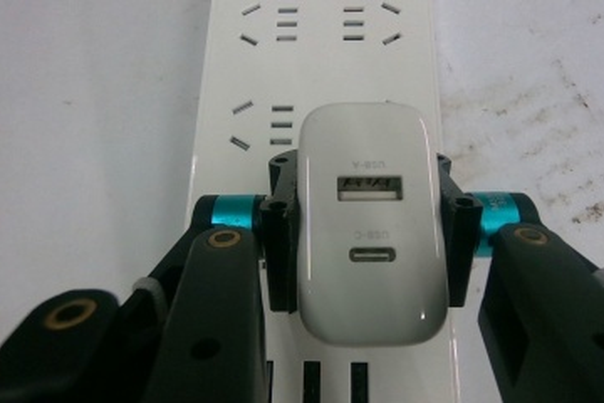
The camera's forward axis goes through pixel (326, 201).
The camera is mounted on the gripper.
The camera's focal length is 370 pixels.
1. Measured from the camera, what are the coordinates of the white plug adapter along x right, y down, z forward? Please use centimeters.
(1.1, 1.9, 8.3)
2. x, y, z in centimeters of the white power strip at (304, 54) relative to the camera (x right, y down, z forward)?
(-0.8, -5.4, 13.4)
